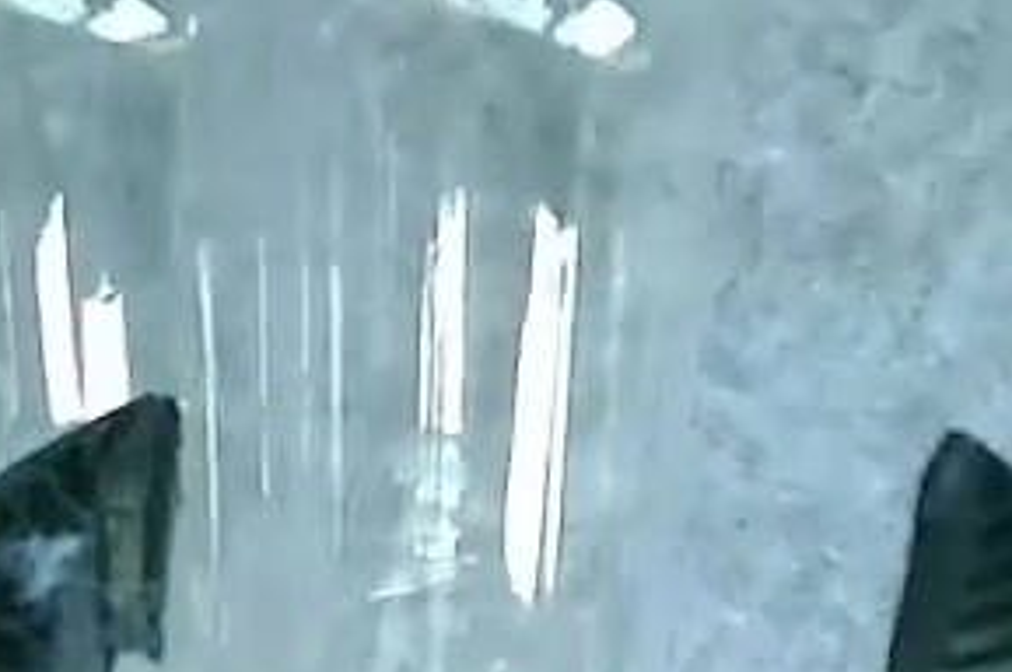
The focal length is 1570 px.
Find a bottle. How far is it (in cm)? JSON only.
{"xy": [516, 257], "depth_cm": 17.9}
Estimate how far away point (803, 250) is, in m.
0.178
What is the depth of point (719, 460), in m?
0.188
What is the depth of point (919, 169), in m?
0.174
